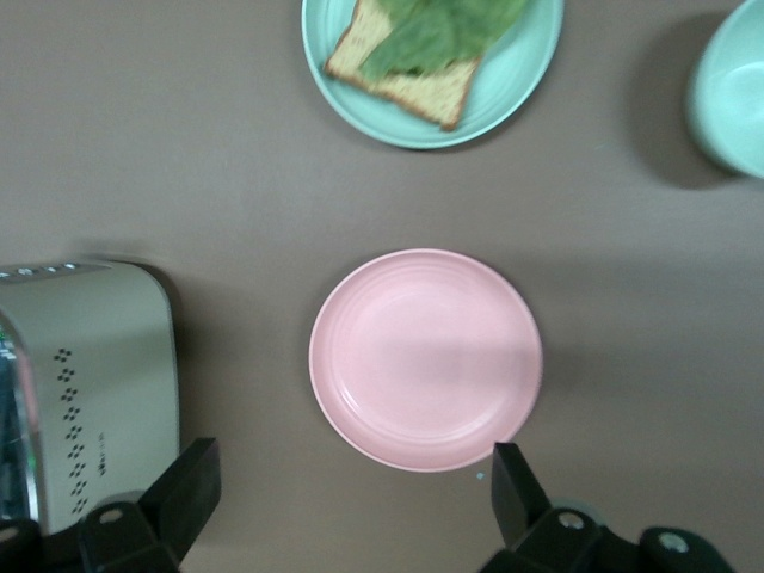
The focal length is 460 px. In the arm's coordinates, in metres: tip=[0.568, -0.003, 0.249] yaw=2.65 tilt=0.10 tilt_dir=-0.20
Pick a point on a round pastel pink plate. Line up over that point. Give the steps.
Round pastel pink plate: at (425, 343)
Going straight down, the gripper lands at: (400, 327)
Gap right in the picture ~ 0.021 m
Gap up in the picture ~ -0.015 m
Picture right, in the arm's axes = (cos(yaw), sin(yaw)) = (cos(2.65), sin(2.65)) = (-0.882, 0.472)
Picture up, in the arm's axes = (-sin(yaw), cos(yaw)) = (-0.472, -0.882)
Move = gap right * picture right + gap up * picture up = 0.021 * (-0.882, 0.472) + (-0.015) * (-0.472, -0.882) = (-0.011, 0.023) m
Goal = tip + move = (0.568, -0.003) + (-0.011, 0.023) = (0.557, 0.020) m
Distance to move = sqrt((-0.011)**2 + 0.023**2) = 0.025 m
Lined up to begin with (within 0.02 m)? 0.025 >= 0.02, so no
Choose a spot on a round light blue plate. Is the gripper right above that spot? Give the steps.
Round light blue plate: at (510, 72)
Going straight down, the gripper lands at: (400, 327)
Gap right in the picture ~ 0.093 m
Gap up in the picture ~ 0.211 m
Picture right, in the arm's axes = (cos(yaw), sin(yaw)) = (cos(2.65), sin(2.65)) = (-0.882, 0.472)
Picture up, in the arm's axes = (-sin(yaw), cos(yaw)) = (-0.472, -0.882)
Move = gap right * picture right + gap up * picture up = 0.093 * (-0.882, 0.472) + 0.211 * (-0.472, -0.882) = (-0.182, -0.142) m
Goal = tip + move = (0.568, -0.003) + (-0.182, -0.142) = (0.386, -0.145) m
Distance to move = sqrt((-0.182)**2 + (-0.142)**2) = 0.231 m
Lined up (within 0.02 m)? 0.231 >= 0.02, so no
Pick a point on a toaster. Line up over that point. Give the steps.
Toaster: at (88, 373)
Going straight down, the gripper lands at: (400, 327)
Gap right in the picture ~ -0.208 m
Gap up in the picture ~ -0.007 m
Picture right, in the arm's axes = (cos(yaw), sin(yaw)) = (cos(2.65), sin(2.65)) = (-0.882, 0.472)
Picture up, in the arm's axes = (-sin(yaw), cos(yaw)) = (-0.472, -0.882)
Move = gap right * picture right + gap up * picture up = -0.208 * (-0.882, 0.472) + (-0.007) * (-0.472, -0.882) = (0.187, -0.092) m
Goal = tip + move = (0.568, -0.003) + (0.187, -0.092) = (0.755, -0.095) m
Distance to move = sqrt(0.187**2 + (-0.092)**2) = 0.208 m
Lined up to begin with (within 0.02 m)? 0.208 >= 0.02, so no
